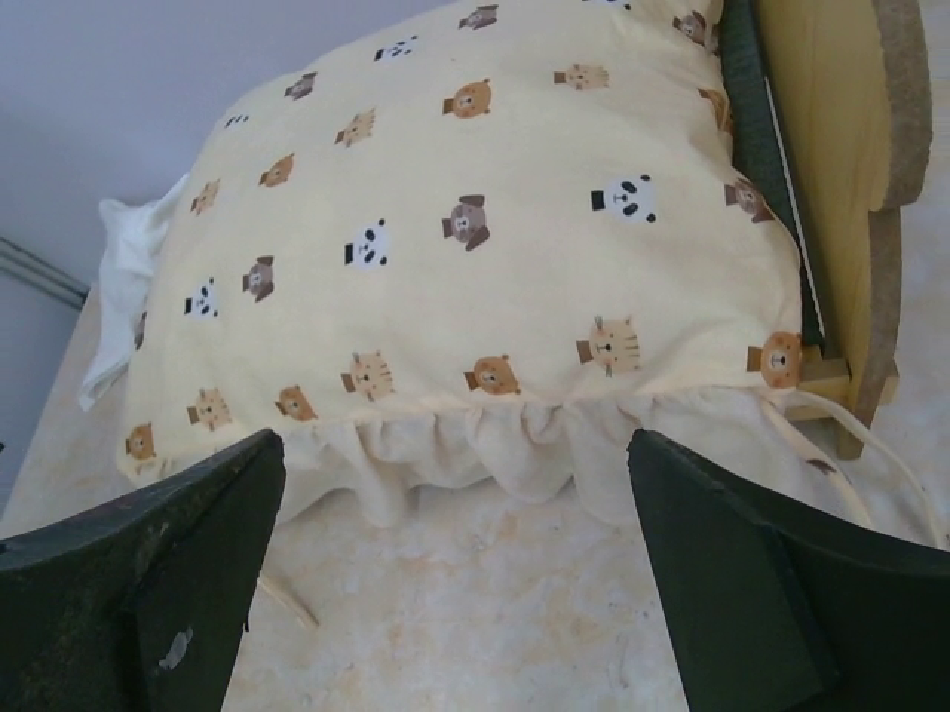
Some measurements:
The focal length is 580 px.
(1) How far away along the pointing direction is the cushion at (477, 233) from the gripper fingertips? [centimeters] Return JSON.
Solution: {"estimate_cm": 17}
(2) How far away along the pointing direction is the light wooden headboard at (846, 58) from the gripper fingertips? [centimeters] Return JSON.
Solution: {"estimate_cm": 11}
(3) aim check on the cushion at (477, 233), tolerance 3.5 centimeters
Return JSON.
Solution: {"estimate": false}
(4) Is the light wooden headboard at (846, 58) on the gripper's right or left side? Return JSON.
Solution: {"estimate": "right"}
